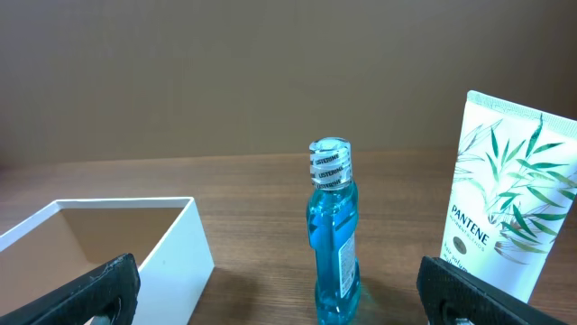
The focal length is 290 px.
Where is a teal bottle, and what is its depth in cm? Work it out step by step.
Location: (334, 202)
Edges: (309, 231), (355, 230)
Apparent span = sqrt((355 - 309)^2 + (231 - 230)^2) = 46 px
Actual span: about 3.6 cm
Depth = focal length * actual span / apparent span = 290 * 3.6 / 46 = 22.7 cm
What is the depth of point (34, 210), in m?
0.548
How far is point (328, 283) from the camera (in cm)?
24.9
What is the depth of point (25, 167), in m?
0.778
